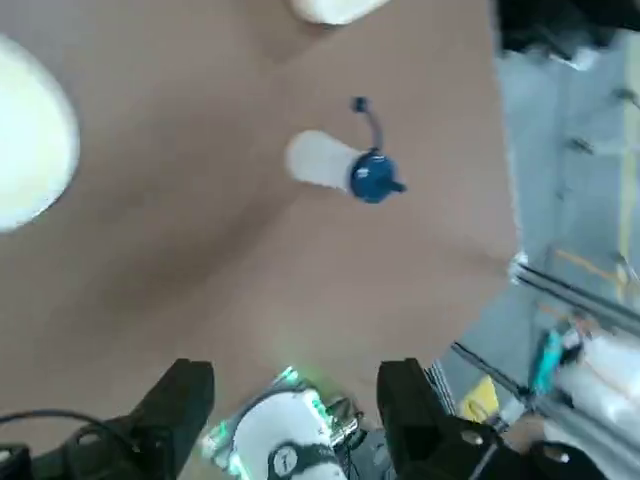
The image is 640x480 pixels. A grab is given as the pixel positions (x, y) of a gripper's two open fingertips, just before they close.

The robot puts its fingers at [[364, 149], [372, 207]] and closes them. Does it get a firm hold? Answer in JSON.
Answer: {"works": true}

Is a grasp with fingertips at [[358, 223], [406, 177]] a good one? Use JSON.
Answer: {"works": false, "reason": "slips"}

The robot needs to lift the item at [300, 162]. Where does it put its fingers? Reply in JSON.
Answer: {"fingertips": [[345, 200], [397, 155]]}

